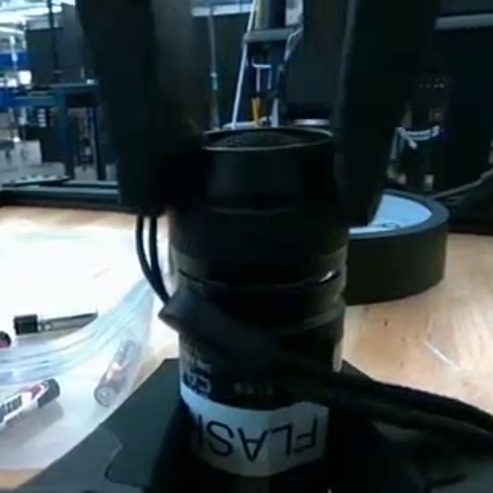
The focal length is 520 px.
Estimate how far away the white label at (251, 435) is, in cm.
8.3
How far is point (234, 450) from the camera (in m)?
0.080
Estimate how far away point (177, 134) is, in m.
0.075
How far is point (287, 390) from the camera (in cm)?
7.4
